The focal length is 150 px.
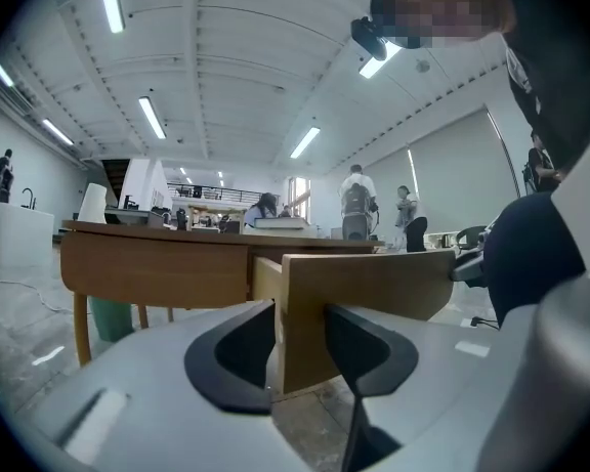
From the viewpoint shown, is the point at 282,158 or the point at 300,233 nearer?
the point at 300,233

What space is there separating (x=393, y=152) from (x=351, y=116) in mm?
1325

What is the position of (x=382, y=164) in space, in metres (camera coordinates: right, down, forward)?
(2.141, -1.741, 3.251)

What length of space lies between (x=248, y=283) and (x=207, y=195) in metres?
7.020

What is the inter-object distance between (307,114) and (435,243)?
11.127 ft

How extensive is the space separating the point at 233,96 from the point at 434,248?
14.679 ft

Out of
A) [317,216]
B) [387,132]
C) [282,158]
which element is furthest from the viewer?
[317,216]

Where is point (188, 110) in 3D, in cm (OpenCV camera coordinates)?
(-208.0, -241.0, 212.2)

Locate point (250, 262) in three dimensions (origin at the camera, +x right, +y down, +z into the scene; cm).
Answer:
(-8.2, 4.9, 27.7)

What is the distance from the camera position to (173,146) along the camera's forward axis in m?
3.178

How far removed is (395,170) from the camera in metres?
2.947

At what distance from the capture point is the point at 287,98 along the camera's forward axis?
2127 mm

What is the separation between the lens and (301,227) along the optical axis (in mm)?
503

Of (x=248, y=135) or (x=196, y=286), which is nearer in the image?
(x=196, y=286)

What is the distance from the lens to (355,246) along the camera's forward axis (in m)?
0.370

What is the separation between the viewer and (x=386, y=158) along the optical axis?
123.37 inches

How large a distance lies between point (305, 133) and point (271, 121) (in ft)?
2.550

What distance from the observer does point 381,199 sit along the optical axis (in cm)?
335.9

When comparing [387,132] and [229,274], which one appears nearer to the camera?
[229,274]

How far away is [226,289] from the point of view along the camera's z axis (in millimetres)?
258

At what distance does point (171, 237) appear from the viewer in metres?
0.215

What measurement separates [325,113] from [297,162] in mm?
2006

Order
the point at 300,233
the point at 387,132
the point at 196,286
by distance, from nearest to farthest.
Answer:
the point at 196,286 < the point at 300,233 < the point at 387,132
